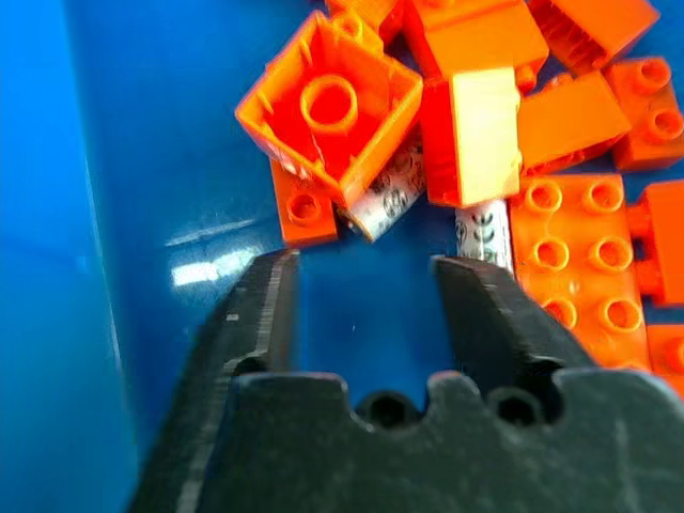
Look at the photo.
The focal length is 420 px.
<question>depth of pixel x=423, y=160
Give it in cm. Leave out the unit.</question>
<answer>11.4</answer>
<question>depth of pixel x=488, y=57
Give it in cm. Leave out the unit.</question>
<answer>11.5</answer>
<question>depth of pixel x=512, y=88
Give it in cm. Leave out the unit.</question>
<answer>10.0</answer>
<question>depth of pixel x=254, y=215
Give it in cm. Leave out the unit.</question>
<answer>12.4</answer>
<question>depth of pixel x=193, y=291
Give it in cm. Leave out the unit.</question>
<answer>11.8</answer>
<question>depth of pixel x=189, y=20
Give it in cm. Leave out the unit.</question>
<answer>14.2</answer>
